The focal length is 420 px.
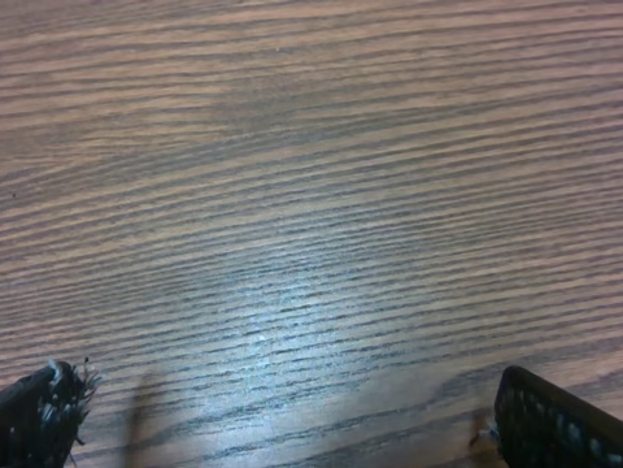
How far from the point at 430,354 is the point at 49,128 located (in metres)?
0.16

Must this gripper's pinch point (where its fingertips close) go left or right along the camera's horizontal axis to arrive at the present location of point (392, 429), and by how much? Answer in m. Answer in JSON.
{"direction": "right", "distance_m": 0.027}

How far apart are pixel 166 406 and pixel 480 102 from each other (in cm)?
15.1

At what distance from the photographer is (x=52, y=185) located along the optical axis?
0.15 m

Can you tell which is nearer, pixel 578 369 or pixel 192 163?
pixel 578 369

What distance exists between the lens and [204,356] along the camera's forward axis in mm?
125

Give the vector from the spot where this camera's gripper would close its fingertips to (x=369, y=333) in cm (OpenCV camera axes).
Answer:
(2.1, -0.5, 3.2)

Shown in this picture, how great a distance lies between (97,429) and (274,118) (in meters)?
0.12

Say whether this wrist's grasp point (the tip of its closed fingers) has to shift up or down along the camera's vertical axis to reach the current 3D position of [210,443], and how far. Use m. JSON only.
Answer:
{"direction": "down", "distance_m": 0.024}

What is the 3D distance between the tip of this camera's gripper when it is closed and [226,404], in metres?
0.04

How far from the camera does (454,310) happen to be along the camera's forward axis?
130mm

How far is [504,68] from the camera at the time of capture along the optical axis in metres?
0.17

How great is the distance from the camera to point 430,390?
121mm

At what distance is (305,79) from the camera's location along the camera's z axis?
0.17 metres

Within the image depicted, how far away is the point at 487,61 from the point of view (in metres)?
0.17

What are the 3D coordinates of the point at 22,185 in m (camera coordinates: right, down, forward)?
(-0.107, -0.018, 0.150)

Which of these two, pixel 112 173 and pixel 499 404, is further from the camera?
pixel 112 173

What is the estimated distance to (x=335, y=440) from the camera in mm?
116

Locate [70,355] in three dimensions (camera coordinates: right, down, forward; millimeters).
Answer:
(-74, 37, 125)

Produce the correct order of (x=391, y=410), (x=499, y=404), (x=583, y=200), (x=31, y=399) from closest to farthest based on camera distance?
(x=31, y=399) < (x=499, y=404) < (x=391, y=410) < (x=583, y=200)

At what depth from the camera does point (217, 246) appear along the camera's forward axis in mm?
139

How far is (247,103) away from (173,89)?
0.103 feet

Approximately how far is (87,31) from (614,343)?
0.752ft

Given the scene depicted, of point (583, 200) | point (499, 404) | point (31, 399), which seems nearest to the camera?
point (31, 399)

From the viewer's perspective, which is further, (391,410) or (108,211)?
(108,211)

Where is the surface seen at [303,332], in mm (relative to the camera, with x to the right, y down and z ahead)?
(-3, 30, 127)

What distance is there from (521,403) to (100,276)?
12.4cm
